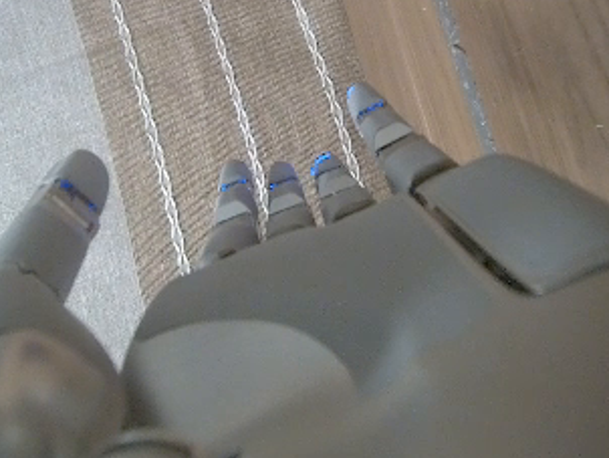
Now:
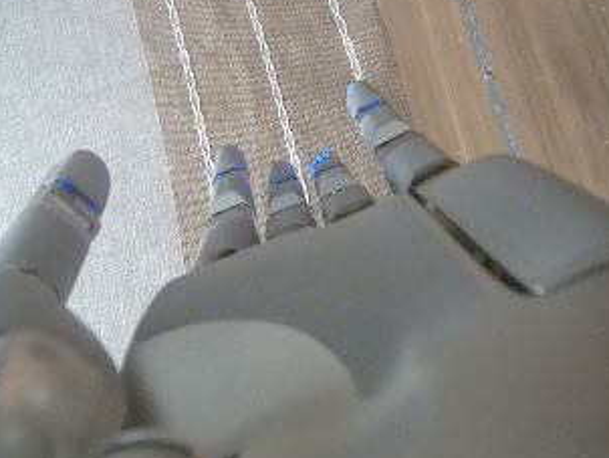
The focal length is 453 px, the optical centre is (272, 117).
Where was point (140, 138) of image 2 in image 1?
[78, 124]
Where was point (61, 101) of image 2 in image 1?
out of view
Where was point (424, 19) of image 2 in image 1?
out of view
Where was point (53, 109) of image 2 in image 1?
out of view
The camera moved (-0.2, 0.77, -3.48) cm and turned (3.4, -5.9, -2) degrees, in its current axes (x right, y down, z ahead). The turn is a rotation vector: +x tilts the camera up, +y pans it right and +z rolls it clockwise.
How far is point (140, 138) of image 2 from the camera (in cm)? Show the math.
Same point in image 1: (78, 124)
Lens distortion: small
With the camera's turn undone = (78, 124) rotated by (-3.4, 5.9, 2) degrees = (130, 144)
Disparity in x = 130 - 140 = -10 px
Pixels from centre = 130 - 272 = -142 px
Depth = (focal length * move right - pixels from centre * move ahead) / disparity = (453 * (-0.2) - (-142) * (-3.48)) / (-10) = (-90.6 - 494.16) / (-10) = -584.76 / (-10) = 58.5 cm
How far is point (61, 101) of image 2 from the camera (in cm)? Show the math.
Same point in image 1: out of view, so can't triangulate
Depth by eye ≈ 61.6 cm
